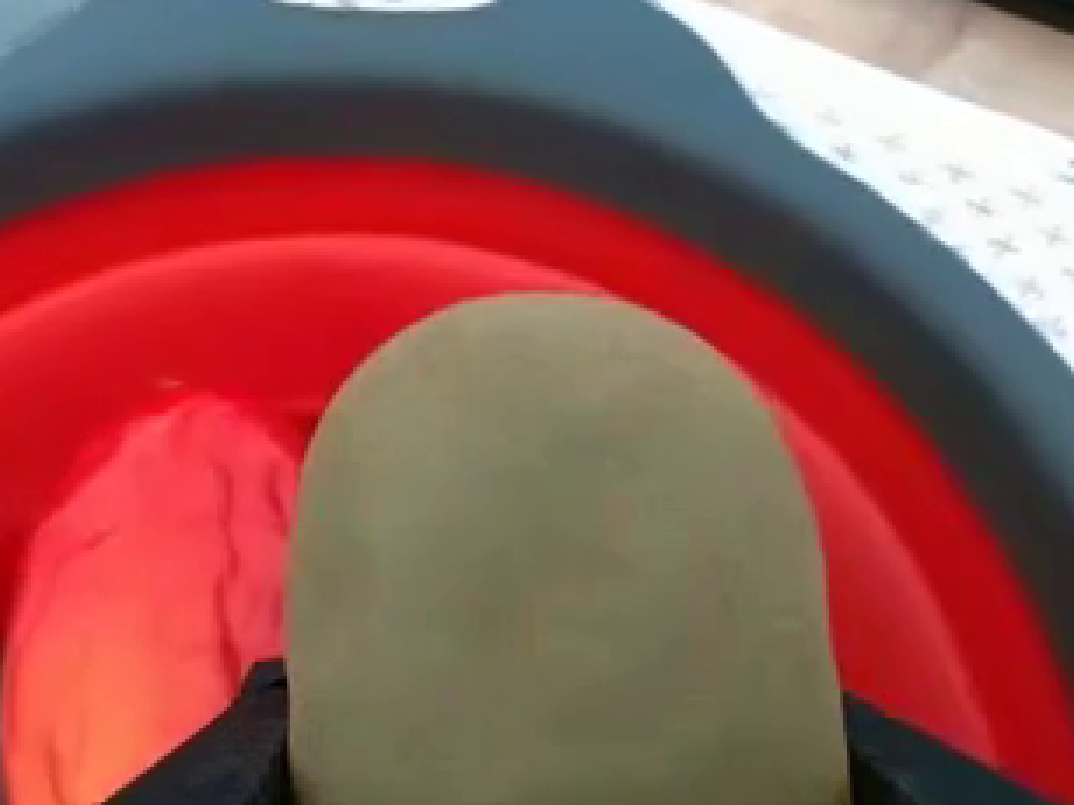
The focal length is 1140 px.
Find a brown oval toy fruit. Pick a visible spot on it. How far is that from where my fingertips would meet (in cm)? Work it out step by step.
Where the fingertips would meet: pixel (551, 717), depth ≈ 11.0 cm
Brown oval toy fruit: pixel (571, 771), depth ≈ 8.0 cm
Forward = object depth − fingertip depth = 8.0 − 11.0 = -3.0 cm
Right of the fingertips ≈ -0.1 cm
Down from the fingertips ≈ -0.1 cm
Distance = √(forward² + right² + down²) = √((-3.0)² + (-0.1)² + (-0.1)²) = 3.0 cm
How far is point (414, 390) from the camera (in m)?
0.09
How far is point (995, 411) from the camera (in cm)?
13.0
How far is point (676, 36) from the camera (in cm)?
15.7
